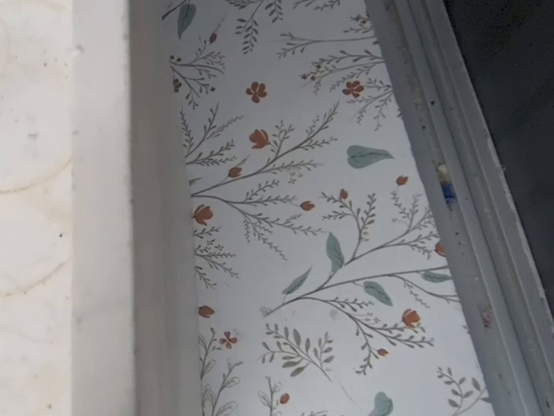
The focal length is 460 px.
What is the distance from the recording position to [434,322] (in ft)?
1.24

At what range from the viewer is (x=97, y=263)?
0.09 meters

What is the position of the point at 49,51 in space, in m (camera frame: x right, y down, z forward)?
(-0.066, -0.044, 0.130)

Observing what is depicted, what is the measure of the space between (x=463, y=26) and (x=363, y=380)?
0.29 m

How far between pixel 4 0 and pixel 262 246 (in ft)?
0.90

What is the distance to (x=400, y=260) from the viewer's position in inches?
15.34

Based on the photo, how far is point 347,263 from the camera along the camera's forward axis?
385mm

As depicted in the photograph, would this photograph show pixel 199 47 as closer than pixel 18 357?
No

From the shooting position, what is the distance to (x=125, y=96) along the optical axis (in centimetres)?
10.3

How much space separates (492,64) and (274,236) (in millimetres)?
214

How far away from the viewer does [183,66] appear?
42.4 cm

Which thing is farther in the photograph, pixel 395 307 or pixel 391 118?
pixel 391 118

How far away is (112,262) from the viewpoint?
0.09 m

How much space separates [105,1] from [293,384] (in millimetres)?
301

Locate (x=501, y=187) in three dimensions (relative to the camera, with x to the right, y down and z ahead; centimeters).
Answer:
(16.8, -1.1, 45.4)

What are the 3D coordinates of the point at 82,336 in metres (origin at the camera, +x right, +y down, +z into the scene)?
(-0.036, 0.022, 0.080)

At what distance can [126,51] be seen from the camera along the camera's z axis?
10.7cm

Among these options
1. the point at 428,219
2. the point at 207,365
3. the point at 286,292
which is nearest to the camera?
the point at 207,365

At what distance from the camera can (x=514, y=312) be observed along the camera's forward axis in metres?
0.42

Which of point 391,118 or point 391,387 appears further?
point 391,118

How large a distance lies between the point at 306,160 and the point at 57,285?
311 millimetres

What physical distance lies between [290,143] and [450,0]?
0.621 ft

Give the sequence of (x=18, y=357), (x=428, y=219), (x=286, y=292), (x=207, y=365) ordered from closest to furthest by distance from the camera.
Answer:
(x=18, y=357) → (x=207, y=365) → (x=286, y=292) → (x=428, y=219)
